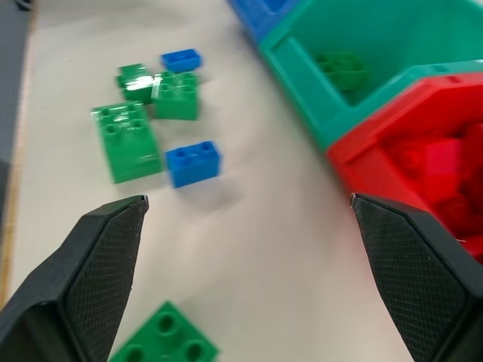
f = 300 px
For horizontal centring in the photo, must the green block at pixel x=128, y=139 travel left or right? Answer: right
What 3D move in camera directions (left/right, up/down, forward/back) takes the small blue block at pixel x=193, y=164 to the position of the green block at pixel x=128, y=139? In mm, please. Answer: left: 42, up: 16 and forward: 5
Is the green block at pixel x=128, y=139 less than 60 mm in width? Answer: yes
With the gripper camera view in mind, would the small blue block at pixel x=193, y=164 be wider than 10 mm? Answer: yes
